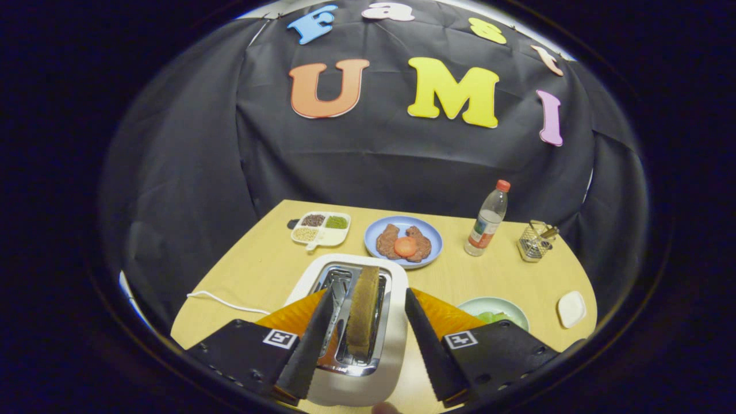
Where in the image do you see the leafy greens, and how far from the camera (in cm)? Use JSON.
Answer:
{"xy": [494, 317], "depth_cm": 23.6}

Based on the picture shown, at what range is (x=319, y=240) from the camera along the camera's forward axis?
46.3 cm

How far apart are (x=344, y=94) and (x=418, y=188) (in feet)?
1.676

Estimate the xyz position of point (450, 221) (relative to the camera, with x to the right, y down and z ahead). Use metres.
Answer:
(0.266, 0.045, 0.602)

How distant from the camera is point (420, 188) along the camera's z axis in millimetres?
707

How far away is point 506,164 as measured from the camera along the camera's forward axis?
23.51 inches

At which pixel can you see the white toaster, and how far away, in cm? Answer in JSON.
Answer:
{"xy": [352, 322], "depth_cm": 9.5}

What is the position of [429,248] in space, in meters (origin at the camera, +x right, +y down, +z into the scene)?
(0.142, 0.111, 0.446)

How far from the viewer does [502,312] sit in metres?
0.246

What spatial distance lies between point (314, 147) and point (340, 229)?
390 millimetres

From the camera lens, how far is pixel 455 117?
0.556 metres

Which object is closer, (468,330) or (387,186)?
(468,330)

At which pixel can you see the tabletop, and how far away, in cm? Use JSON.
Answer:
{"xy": [259, 259], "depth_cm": 38.7}

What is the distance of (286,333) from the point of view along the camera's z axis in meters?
0.063

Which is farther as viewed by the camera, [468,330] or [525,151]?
[525,151]

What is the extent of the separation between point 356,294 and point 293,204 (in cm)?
63.2

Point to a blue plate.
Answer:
(403, 264)

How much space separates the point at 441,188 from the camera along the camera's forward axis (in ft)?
2.280

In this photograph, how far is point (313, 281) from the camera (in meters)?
0.174

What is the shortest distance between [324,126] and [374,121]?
188 millimetres

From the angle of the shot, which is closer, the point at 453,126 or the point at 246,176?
the point at 453,126
